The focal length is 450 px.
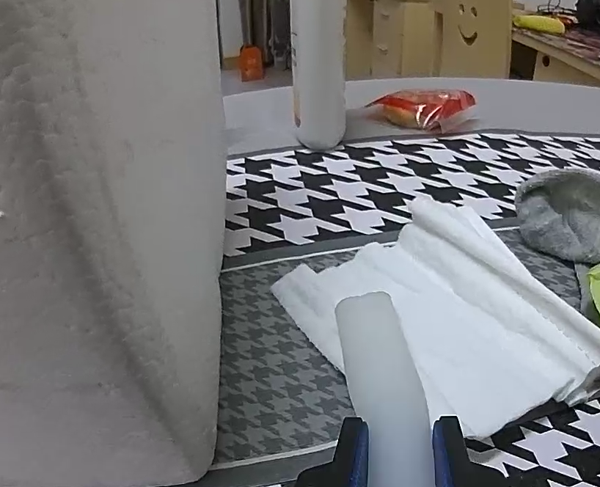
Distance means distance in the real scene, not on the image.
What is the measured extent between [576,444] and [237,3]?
372.3 cm

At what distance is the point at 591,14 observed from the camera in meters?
0.95

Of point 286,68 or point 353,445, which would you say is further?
point 286,68

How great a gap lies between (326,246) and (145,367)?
0.461ft

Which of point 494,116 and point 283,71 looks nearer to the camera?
point 494,116

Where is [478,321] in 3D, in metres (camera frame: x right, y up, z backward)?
(0.066, -0.029, -0.157)

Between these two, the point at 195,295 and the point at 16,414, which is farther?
the point at 195,295

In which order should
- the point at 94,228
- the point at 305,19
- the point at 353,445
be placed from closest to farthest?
1. the point at 94,228
2. the point at 353,445
3. the point at 305,19

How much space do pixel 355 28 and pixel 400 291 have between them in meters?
2.39

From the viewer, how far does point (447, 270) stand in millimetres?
180

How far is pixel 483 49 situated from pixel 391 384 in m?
1.07

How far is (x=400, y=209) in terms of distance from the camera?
9.66 inches

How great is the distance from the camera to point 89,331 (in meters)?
0.08

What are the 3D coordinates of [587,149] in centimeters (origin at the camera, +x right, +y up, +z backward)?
(22.9, 8.7, -31.1)

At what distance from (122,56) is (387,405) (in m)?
0.11

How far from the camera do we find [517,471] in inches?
4.63

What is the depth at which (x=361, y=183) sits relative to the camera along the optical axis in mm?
272

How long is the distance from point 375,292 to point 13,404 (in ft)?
0.42

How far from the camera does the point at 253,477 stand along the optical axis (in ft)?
0.43

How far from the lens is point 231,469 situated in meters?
0.13

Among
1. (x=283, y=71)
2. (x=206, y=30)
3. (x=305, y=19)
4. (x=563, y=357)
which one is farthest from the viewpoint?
(x=283, y=71)

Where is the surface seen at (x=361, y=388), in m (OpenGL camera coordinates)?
(0.017, -0.042, -0.124)

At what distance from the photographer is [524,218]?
0.20m
